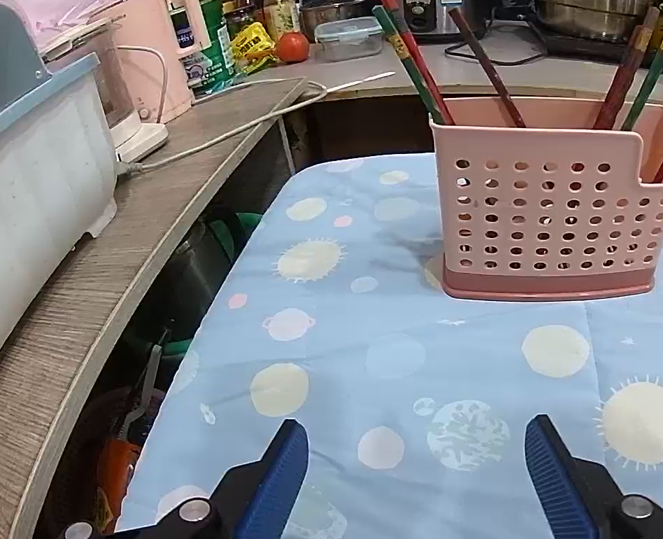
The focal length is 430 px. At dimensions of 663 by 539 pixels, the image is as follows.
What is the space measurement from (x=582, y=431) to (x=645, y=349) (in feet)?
0.29

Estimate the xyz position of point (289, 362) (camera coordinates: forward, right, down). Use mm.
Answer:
(322, -33, 70)

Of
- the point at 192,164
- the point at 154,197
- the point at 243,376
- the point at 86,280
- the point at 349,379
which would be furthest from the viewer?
the point at 192,164

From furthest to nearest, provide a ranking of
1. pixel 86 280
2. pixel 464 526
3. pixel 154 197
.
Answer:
pixel 154 197, pixel 86 280, pixel 464 526

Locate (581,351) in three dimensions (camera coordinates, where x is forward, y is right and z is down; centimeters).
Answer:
(26.5, 17.6, 5.6)

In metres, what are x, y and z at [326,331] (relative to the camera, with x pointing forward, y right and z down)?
(0.338, -0.005, 0.048)

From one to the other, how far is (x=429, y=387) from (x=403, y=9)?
2.777 ft

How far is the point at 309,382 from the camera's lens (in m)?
0.30

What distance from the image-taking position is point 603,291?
0.29m

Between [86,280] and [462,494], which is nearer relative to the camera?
[462,494]

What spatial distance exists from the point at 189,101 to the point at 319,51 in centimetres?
40.4

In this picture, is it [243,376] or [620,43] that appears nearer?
[243,376]

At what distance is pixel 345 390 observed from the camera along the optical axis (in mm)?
292

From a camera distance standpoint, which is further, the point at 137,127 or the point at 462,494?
the point at 137,127

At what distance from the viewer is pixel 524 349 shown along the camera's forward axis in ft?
0.92

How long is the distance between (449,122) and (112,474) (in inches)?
18.36

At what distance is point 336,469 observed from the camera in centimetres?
24.9

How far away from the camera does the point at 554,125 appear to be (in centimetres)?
27.7

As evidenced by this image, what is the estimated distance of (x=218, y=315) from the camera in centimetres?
38.2

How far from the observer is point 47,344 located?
30.7 centimetres

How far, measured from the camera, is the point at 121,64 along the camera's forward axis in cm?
56.8

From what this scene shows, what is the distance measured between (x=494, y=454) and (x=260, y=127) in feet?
1.58

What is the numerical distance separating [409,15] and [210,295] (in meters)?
0.70
